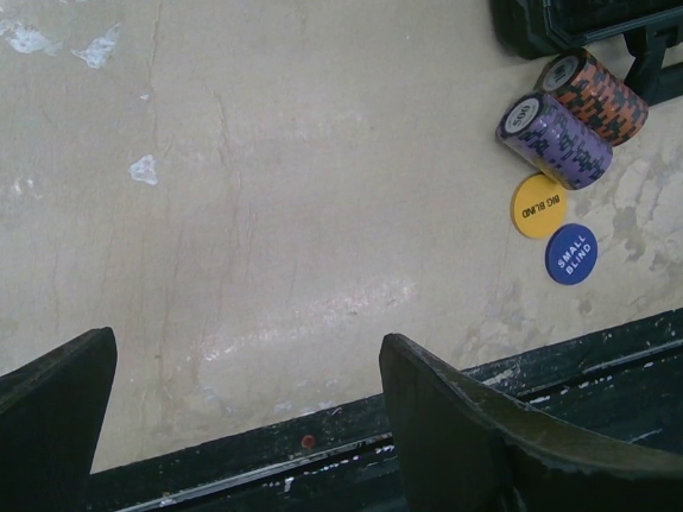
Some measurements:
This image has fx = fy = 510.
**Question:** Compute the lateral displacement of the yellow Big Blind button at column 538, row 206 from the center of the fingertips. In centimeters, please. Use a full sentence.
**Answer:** The side offset from the fingertips to the yellow Big Blind button at column 538, row 206 works out to 21 cm right.

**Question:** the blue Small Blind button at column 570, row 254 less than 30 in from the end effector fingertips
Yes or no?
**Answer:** yes

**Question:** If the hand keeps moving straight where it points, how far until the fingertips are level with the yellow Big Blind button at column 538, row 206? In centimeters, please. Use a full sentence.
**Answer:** For the fingertips to be even with the yellow Big Blind button at column 538, row 206, the arm must advance 20 cm.

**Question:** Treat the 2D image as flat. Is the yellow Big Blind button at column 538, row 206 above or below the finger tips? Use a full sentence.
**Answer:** In the 2D image, the yellow Big Blind button at column 538, row 206 is above the finger tips.

